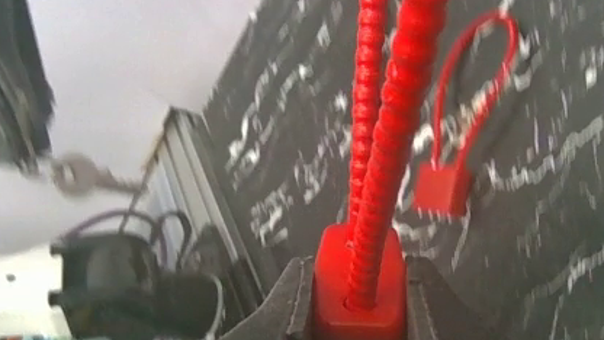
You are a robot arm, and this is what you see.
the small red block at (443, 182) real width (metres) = 0.034
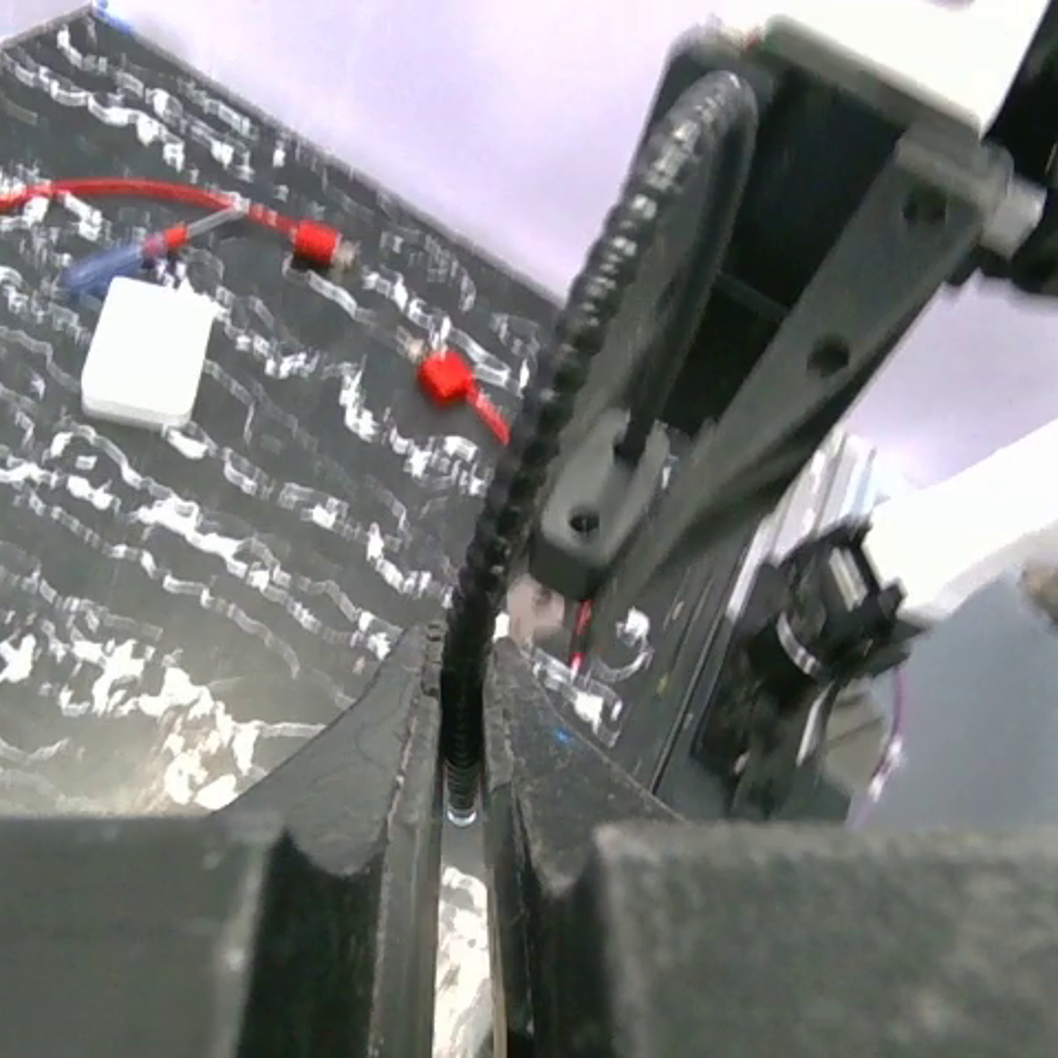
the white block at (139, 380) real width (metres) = 0.071
